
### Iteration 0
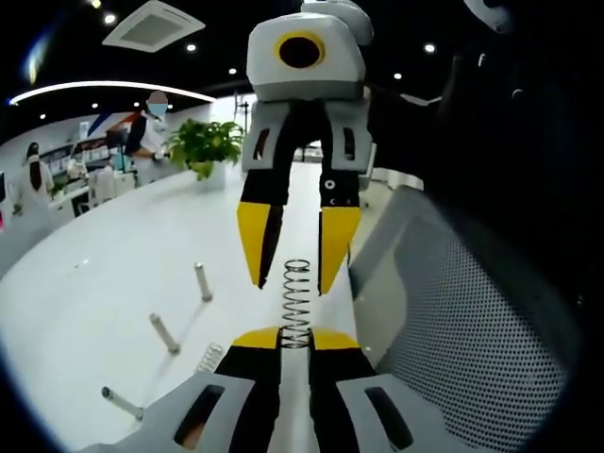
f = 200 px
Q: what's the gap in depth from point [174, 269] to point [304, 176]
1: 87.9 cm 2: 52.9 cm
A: 1
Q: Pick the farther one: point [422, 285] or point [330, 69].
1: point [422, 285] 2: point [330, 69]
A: 1
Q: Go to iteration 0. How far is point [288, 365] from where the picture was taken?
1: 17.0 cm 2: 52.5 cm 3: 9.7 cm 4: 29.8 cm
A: 1

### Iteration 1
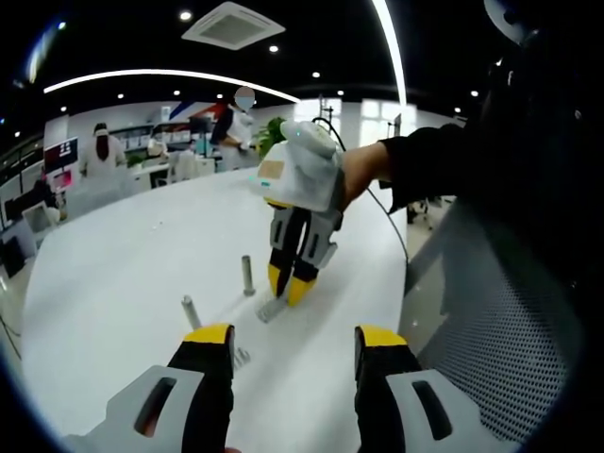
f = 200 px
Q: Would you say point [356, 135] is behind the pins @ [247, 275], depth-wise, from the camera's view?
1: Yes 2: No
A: 1
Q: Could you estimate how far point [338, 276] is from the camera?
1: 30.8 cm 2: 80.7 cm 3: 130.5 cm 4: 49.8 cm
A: 1
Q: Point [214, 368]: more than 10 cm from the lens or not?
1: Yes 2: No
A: 2
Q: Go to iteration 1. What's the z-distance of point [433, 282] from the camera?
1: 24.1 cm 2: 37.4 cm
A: 1
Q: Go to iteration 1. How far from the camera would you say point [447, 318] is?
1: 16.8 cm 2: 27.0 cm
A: 1
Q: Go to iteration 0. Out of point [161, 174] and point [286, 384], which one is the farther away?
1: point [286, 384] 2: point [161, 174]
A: 2
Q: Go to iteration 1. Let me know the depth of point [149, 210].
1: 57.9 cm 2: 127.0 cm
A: 1
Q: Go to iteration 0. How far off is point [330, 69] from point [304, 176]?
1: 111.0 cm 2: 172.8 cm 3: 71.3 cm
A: 1
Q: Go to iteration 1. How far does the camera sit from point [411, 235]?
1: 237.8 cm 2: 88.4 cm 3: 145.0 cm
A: 1
